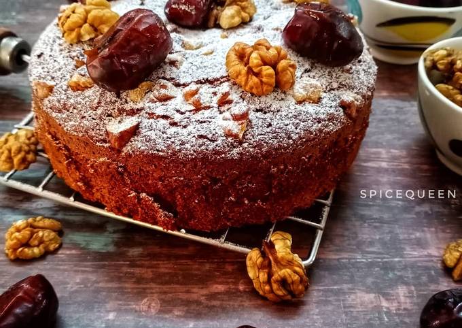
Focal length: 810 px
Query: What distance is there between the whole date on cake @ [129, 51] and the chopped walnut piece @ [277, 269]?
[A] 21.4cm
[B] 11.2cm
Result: B
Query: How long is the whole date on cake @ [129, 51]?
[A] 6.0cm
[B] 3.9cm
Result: B
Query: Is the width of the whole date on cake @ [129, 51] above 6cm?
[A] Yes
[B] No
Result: B
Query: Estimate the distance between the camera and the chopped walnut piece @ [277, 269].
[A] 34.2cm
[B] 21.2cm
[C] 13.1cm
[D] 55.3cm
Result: A
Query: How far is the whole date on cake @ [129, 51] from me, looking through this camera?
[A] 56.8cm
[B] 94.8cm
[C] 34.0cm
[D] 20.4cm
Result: C
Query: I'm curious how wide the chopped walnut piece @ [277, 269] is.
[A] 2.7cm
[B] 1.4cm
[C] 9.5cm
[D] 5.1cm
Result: A
